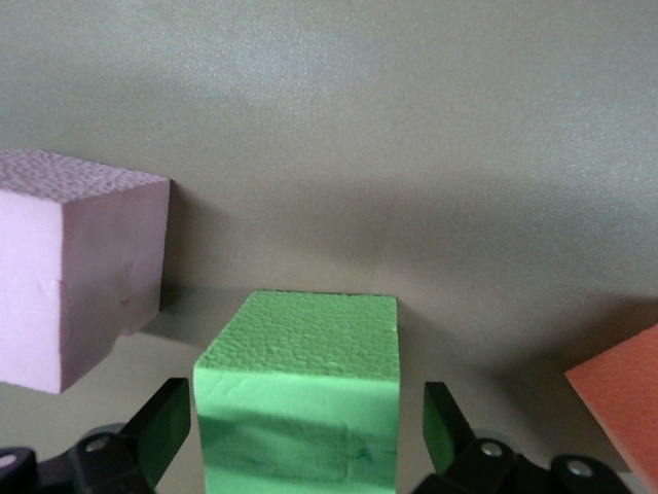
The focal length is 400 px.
Is the fingertip distance to the green block @ (299, 396) shorter than 1 inch? True or false?
False.
To center the gripper on the loose pink block @ (77, 267), go left or right?
Left.
Up or down from the gripper's aim in the wrist cam: how far to the loose pink block @ (77, 267)?
2.4 inches up.
